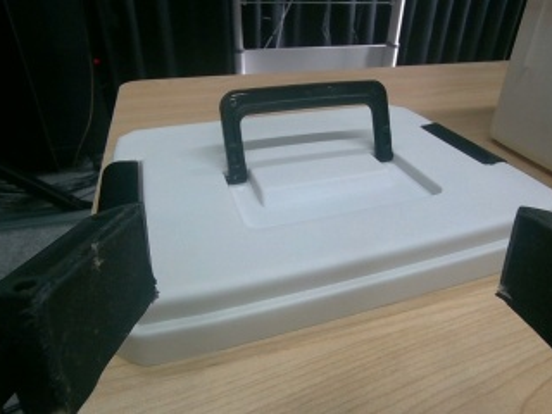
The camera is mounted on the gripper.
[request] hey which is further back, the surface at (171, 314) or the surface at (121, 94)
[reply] the surface at (121, 94)
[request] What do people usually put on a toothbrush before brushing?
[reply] Toothpaste
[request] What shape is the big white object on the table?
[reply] It is roughly rectangular with rounded corners.
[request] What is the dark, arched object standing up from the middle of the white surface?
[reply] It is a carrying handle.
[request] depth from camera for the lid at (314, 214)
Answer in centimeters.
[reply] 19.2 centimeters
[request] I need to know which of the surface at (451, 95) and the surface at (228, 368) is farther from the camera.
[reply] the surface at (451, 95)
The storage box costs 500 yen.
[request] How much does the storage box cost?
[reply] The storage box costs 500 yen.
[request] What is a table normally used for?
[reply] A table is normally used for putting things on, such as when working or eating.
